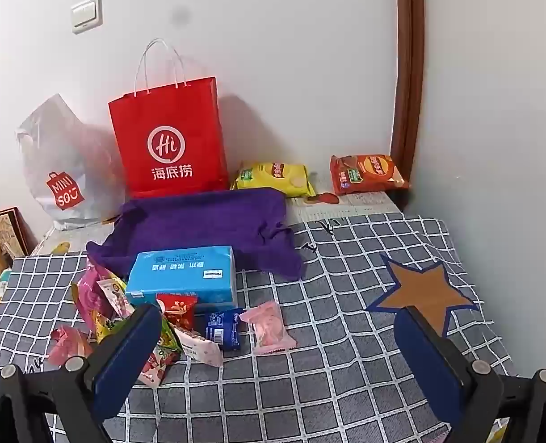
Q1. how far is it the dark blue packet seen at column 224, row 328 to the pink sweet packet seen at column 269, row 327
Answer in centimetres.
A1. 6.0

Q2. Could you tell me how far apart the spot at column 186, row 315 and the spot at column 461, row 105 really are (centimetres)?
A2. 63.7

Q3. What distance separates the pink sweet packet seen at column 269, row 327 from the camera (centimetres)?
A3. 33.5

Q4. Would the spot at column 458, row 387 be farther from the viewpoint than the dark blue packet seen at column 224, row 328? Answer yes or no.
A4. No

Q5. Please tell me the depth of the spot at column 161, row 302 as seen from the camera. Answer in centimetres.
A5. 33.3

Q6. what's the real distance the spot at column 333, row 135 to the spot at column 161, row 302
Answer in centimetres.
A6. 57.5

